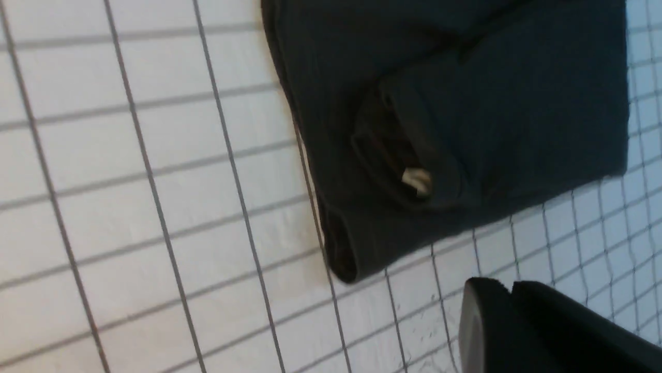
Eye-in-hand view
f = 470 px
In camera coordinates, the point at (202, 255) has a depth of 27 cm.
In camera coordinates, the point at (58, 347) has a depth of 24 cm.
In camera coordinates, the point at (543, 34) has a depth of 40 cm.
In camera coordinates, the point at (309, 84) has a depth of 28 cm.
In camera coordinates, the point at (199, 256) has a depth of 27 cm.
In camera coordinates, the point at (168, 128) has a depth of 26 cm.
